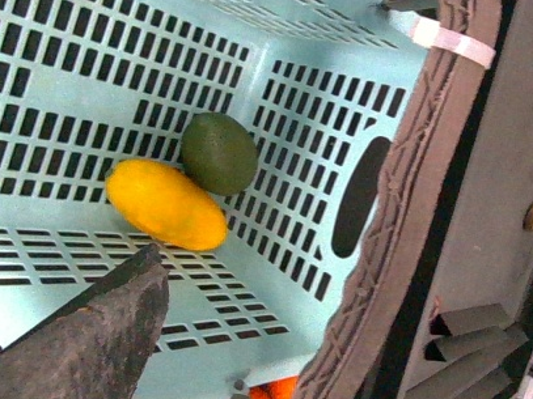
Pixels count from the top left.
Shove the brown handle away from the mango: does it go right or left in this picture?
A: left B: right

B

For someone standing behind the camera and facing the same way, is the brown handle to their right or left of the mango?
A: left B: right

B

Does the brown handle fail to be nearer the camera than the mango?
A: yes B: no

B

